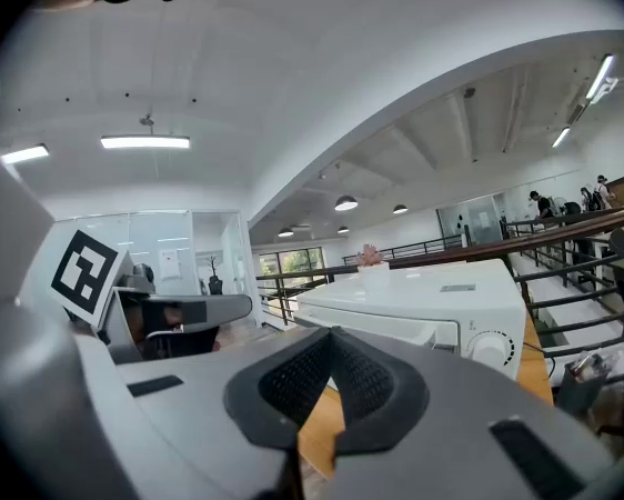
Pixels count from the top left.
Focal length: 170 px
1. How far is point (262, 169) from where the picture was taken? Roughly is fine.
about 2.6 m
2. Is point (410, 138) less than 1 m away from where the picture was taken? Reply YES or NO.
NO
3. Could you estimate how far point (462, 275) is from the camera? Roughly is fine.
about 0.2 m
